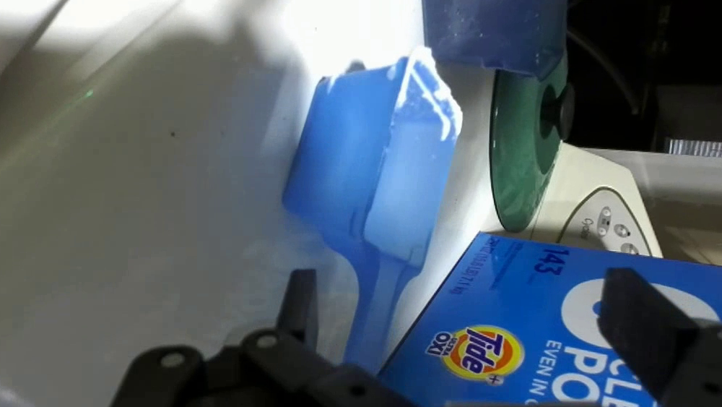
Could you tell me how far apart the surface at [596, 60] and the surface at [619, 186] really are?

Close to 1.666 metres.

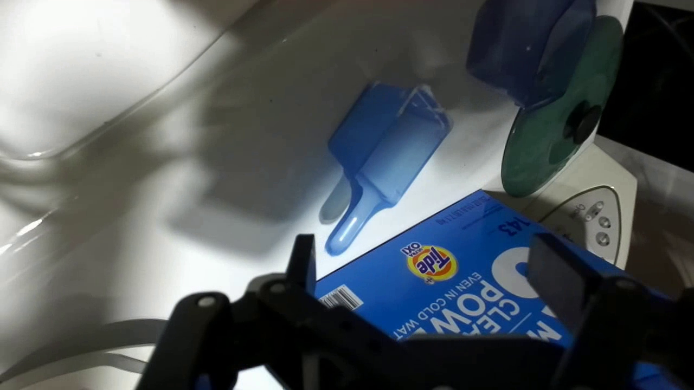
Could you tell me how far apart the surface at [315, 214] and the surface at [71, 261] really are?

Close to 0.156 metres.

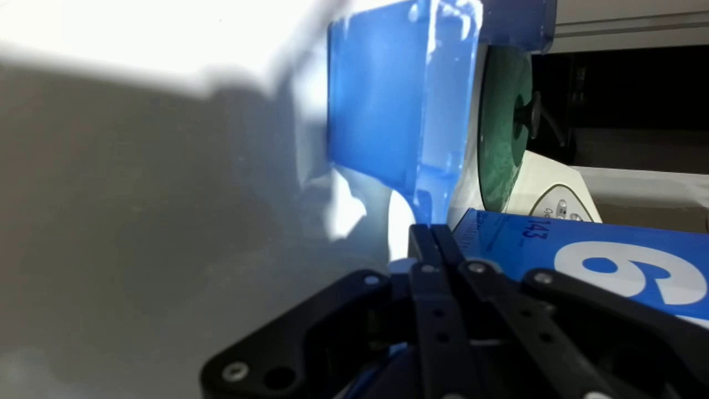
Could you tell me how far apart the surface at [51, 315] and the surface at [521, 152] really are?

Close to 0.489 metres.

